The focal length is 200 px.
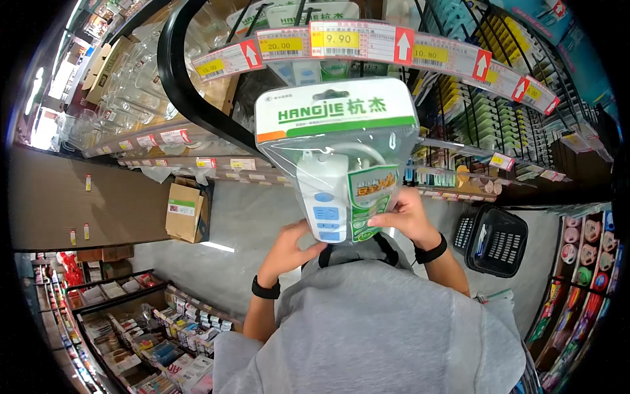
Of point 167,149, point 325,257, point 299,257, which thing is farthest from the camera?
point 167,149

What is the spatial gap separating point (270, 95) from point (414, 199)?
223 mm

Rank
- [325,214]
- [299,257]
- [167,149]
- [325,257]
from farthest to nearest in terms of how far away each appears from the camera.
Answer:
[167,149]
[325,257]
[299,257]
[325,214]

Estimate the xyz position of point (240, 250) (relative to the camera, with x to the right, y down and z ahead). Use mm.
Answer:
(-600, 440, 1425)

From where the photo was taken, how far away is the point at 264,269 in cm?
33.7

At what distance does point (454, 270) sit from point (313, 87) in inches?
14.70

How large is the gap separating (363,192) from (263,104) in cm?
12.4

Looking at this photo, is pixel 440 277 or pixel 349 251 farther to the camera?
pixel 349 251

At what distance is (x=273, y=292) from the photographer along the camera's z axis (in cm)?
34.7

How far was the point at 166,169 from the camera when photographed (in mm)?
853

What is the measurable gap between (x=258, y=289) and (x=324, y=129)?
12.58 inches

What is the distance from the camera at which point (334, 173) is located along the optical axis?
19.2cm

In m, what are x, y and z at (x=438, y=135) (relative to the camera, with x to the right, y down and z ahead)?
(0.471, -0.228, 0.679)

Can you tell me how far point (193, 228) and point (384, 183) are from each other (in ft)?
5.07

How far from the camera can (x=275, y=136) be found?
0.17 m

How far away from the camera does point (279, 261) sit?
32.6 centimetres

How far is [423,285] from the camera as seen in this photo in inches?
9.70

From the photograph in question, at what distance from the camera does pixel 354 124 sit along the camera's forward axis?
0.520 ft

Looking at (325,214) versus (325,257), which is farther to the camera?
(325,257)

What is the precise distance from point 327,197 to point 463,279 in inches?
13.17

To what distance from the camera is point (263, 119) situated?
0.17 meters

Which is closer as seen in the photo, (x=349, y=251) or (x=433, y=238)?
(x=433, y=238)

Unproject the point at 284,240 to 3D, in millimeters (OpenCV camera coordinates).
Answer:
(-57, 79, 327)
